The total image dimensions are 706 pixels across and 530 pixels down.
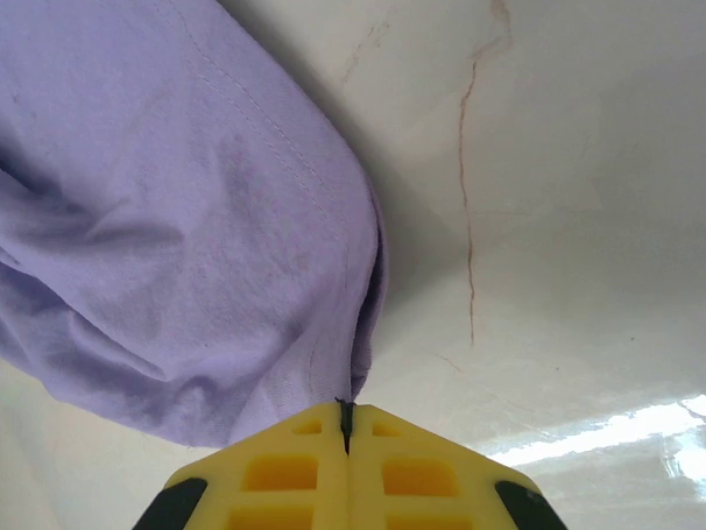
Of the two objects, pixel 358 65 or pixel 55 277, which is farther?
pixel 55 277

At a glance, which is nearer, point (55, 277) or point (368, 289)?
point (368, 289)

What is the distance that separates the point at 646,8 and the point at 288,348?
12.8 centimetres

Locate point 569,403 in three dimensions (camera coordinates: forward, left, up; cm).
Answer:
(11.5, -5.4, -3.5)

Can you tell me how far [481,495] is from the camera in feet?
0.20

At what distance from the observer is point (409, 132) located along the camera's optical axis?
118mm

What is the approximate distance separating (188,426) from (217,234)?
8.5 cm

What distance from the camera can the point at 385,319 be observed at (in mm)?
137

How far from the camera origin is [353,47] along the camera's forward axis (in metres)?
0.12

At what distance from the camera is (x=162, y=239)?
0.17 meters

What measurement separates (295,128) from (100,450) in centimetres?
23.9

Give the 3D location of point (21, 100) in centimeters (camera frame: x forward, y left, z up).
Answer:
(20.6, 15.3, 7.6)

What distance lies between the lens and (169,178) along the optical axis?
0.544 feet

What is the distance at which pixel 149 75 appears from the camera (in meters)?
0.16

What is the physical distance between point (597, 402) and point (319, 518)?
0.08m

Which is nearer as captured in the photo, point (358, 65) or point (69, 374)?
point (358, 65)

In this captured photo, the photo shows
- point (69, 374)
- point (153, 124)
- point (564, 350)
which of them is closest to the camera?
point (564, 350)

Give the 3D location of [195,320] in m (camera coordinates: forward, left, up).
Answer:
(0.168, 0.058, -0.021)

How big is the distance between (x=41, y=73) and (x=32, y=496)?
0.34m

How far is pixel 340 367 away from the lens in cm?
13.0

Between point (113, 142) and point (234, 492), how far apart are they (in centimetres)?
16.4

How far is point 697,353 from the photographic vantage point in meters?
0.10

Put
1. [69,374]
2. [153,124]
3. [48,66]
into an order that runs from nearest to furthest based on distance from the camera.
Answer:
[153,124] < [48,66] < [69,374]
